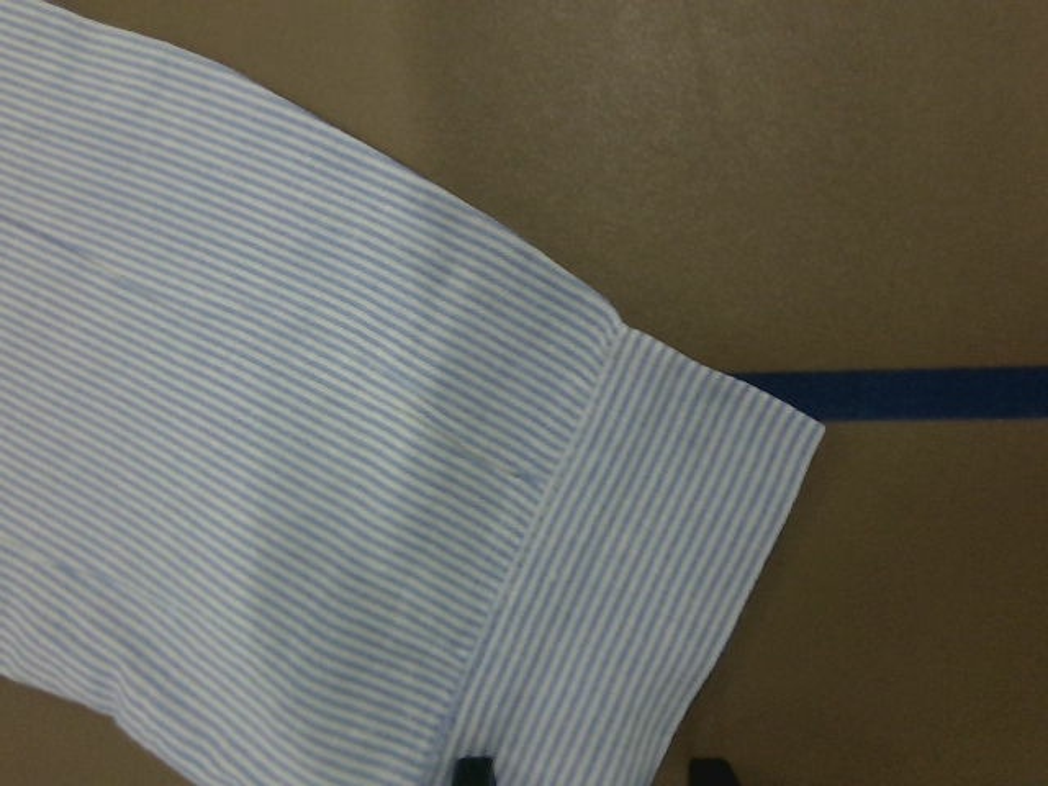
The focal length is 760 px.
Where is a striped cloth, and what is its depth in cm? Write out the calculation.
Location: (365, 508)
Edge pixels: (134, 737), (436, 187)
Span in pixels = √((436 - 134)² + (737 - 187)²) = 627 px
True span ≈ 13.6 cm
Distance from the camera = focal length × true span / span in pixels = 760 × 13.6 / 627 = 16.5 cm
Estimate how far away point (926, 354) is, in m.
0.146
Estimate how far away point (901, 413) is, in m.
0.146
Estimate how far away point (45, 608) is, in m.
0.170
